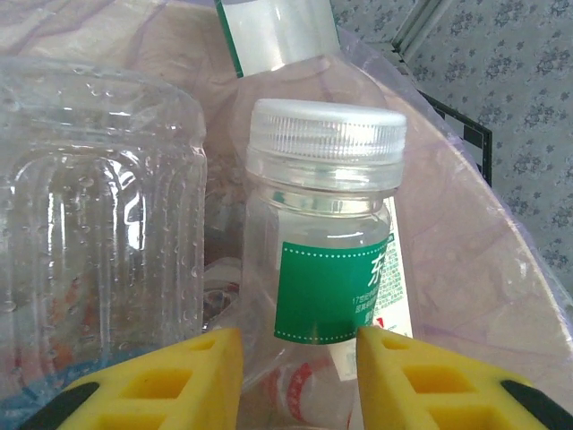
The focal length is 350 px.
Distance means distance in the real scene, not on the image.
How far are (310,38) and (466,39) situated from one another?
2.297 ft

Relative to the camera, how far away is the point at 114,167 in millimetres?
121

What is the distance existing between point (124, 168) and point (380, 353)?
0.103 m

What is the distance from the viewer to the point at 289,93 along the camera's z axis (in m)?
0.125

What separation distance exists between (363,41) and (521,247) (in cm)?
70.3

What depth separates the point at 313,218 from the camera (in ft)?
0.270

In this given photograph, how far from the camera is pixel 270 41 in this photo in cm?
11.8

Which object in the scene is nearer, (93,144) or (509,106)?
(93,144)

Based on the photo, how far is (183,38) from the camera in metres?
0.137

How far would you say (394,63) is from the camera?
738mm

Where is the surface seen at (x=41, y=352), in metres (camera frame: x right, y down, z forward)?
(-0.081, 0.044, 0.113)

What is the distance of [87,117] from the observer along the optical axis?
116 millimetres

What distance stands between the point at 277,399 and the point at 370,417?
0.043 m

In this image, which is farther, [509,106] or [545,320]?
[509,106]

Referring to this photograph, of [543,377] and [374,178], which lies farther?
[543,377]

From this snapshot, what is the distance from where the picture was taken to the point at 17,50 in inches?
4.67

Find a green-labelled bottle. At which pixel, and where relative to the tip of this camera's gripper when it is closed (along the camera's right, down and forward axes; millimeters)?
(327,269), offset (8, -22, -5)

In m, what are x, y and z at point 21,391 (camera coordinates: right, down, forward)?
(-0.087, 0.057, 0.113)
